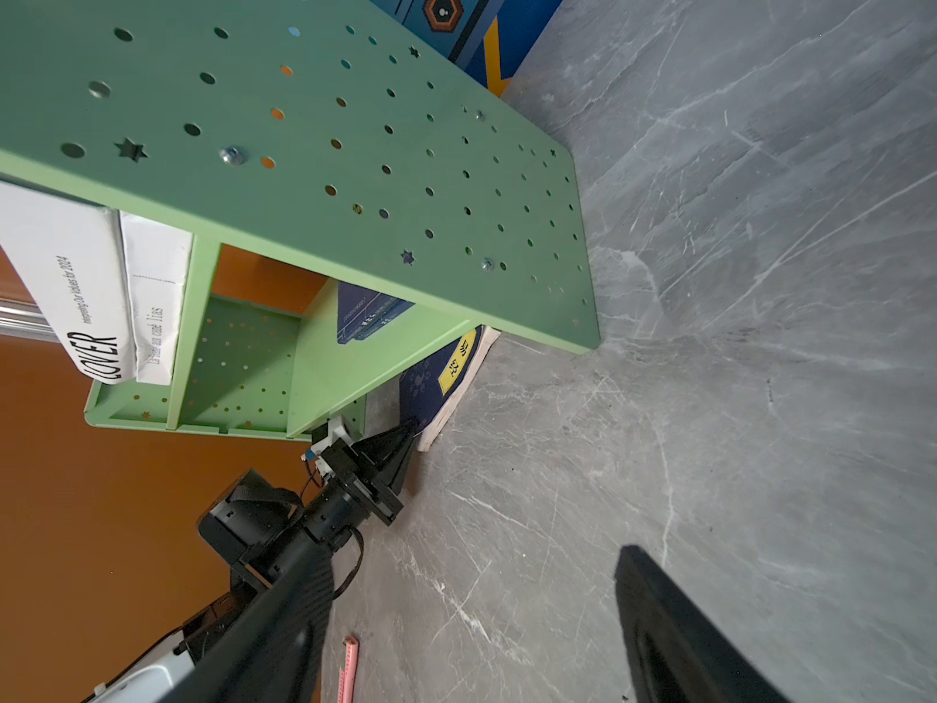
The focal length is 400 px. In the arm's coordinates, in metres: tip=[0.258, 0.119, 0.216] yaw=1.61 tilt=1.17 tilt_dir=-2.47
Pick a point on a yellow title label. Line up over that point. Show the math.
Yellow title label: at (459, 357)
Going straight down, the gripper lands at: (786, 528)
Error right in the picture ~ -0.282 m
Error up in the picture ~ 0.165 m
Picture right, in the arm's axes = (cos(yaw), sin(yaw)) = (cos(1.61), sin(1.61)) = (-0.039, 0.999)
Picture up, in the arm's axes = (-sin(yaw), cos(yaw)) = (-0.999, -0.039)
Move = error right * picture right + error up * picture up = -0.282 * (-0.039, 0.999) + 0.165 * (-0.999, -0.039) = (-0.154, -0.288) m
New position = tip + move = (0.258, 0.119) + (-0.154, -0.288) = (0.104, -0.169) m
Length of the move = sqrt((-0.154)**2 + (-0.288)**2) = 0.327 m
Lined up before moving (within 0.02 m)? 0.327 >= 0.02, so no
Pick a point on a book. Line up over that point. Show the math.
Book: at (435, 382)
Going straight down, the gripper lands at: (786, 528)
Error right in the picture ~ -0.334 m
Error up in the picture ~ 0.149 m
Picture right, in the arm's axes = (cos(yaw), sin(yaw)) = (cos(1.61), sin(1.61)) = (-0.039, 0.999)
Picture up, in the arm's axes = (-sin(yaw), cos(yaw)) = (-0.999, -0.039)
Move = error right * picture right + error up * picture up = -0.334 * (-0.039, 0.999) + 0.149 * (-0.999, -0.039) = (-0.136, -0.339) m
New position = tip + move = (0.258, 0.119) + (-0.136, -0.339) = (0.122, -0.220) m
Length of the move = sqrt((-0.136)**2 + (-0.339)**2) = 0.365 m
Lined up before moving (within 0.02 m)? 0.365 >= 0.02, so no
